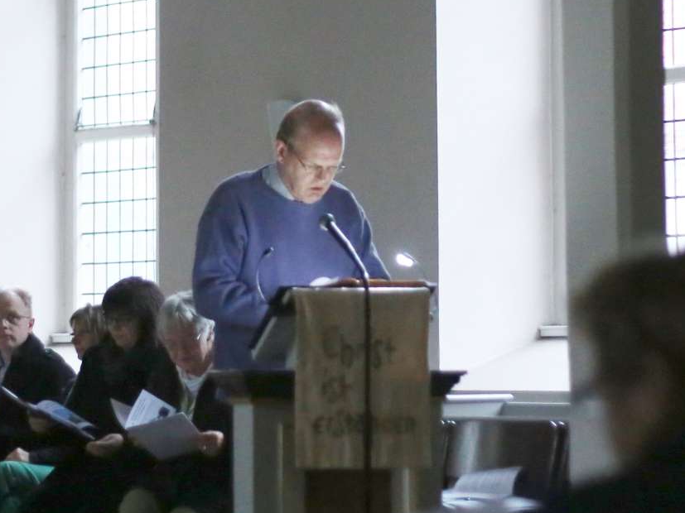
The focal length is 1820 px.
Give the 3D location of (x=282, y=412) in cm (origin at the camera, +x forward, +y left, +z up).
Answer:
(472, 16, -40)

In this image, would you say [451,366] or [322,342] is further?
[451,366]

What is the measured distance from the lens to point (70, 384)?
7.55 m

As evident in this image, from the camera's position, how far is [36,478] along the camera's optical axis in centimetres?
709

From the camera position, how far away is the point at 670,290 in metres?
1.62

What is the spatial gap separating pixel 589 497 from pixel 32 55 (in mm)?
9652

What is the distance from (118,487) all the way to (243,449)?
1.95 meters

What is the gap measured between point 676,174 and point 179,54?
2763mm

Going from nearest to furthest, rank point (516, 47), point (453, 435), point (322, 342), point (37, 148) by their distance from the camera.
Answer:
point (322, 342), point (453, 435), point (516, 47), point (37, 148)

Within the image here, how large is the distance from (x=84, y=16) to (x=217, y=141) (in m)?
2.10

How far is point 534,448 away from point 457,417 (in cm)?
113

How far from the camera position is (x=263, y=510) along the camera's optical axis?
4.66 meters

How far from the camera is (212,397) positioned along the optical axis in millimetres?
6127

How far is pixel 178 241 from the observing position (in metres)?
9.47

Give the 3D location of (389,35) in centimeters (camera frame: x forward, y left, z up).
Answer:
(853, -22, 103)

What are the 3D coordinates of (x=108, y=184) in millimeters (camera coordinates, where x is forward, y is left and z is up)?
(10729, 1357, 420)

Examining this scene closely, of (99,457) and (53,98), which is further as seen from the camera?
(53,98)

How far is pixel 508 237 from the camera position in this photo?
860cm

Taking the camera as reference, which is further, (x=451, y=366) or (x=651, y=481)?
(x=451, y=366)

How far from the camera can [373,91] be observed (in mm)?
8569

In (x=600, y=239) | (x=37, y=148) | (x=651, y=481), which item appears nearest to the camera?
(x=651, y=481)

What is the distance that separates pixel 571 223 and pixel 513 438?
111 centimetres

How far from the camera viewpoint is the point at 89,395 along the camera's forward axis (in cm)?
686
